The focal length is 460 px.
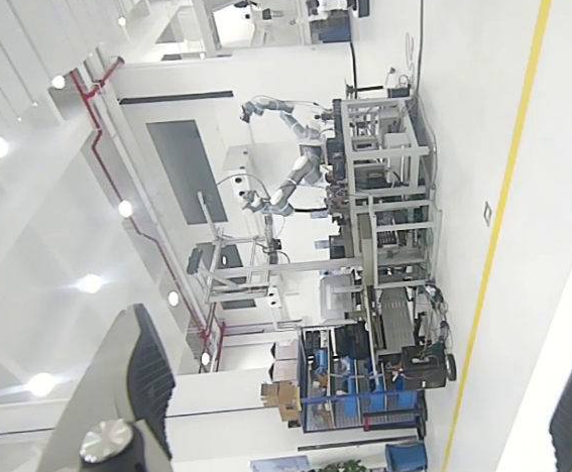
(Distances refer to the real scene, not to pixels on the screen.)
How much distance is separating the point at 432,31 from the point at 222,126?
3614 millimetres

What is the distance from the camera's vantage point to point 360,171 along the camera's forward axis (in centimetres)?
438.2

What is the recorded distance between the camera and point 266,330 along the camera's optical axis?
6.942 m

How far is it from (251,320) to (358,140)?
3.653 m

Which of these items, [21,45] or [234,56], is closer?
[21,45]

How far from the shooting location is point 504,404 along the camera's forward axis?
2.478 meters

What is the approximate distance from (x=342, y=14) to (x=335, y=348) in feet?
14.893

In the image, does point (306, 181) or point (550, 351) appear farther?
point (306, 181)

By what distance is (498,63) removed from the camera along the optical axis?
2.305 meters

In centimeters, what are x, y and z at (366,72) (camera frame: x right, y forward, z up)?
(119.0, 629.8, 223.0)

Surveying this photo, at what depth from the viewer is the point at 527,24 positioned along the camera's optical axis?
1.932 m

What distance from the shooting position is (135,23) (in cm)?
691.4

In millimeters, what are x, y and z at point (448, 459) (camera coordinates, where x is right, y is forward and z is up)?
(1661, 4131, -2275)

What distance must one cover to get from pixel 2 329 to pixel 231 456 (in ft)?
9.744

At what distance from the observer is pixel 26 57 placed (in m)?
4.675

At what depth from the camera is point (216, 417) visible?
6352 millimetres

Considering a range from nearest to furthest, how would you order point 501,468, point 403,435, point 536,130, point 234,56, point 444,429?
point 501,468 → point 536,130 → point 444,429 → point 403,435 → point 234,56

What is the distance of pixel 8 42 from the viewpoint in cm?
452.7

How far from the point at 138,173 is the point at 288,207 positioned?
11.501ft

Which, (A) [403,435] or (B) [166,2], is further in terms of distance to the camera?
(B) [166,2]

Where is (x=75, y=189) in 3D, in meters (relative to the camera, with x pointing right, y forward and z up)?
(-2.462, 6.128, 0.521)

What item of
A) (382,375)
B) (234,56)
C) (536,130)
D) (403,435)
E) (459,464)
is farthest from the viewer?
(234,56)

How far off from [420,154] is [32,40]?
3.674m
